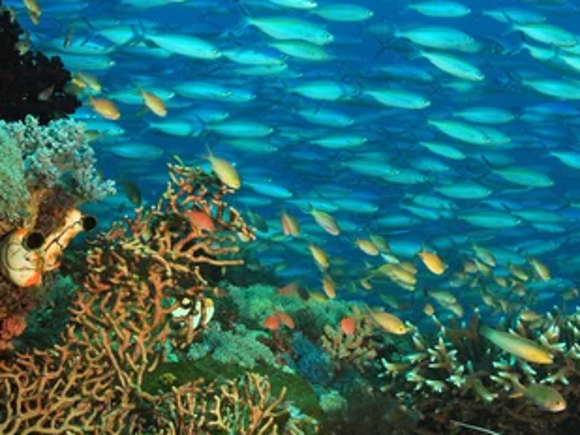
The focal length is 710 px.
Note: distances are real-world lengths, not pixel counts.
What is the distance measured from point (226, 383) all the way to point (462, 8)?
1550 centimetres

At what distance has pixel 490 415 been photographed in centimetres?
662

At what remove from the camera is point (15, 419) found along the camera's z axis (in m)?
3.41

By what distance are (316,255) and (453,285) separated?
11.8 meters

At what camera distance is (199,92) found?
654 inches

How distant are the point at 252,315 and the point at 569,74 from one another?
15028 millimetres

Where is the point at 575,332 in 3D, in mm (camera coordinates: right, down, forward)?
(2743, 1123, 7061)

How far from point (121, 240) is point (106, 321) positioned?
70 centimetres

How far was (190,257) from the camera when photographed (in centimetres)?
463

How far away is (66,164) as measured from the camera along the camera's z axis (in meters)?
4.18

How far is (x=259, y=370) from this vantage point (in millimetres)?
5430

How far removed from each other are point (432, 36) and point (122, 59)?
10317mm

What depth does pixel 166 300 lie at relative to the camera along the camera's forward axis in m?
4.96

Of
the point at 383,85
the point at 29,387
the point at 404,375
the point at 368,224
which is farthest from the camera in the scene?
the point at 368,224

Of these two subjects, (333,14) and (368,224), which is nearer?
(333,14)

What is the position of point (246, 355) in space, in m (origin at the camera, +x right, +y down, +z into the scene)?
(-0.34, 1.09, 5.53)

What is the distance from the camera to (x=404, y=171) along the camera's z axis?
62.2ft

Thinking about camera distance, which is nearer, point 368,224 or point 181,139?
point 368,224

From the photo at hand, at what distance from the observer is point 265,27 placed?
14.6m

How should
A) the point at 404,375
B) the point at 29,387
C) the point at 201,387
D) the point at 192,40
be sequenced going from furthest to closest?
the point at 192,40
the point at 404,375
the point at 201,387
the point at 29,387

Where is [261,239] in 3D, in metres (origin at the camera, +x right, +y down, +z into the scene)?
(-0.63, 0.48, 15.41)

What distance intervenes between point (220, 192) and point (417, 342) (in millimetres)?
3154
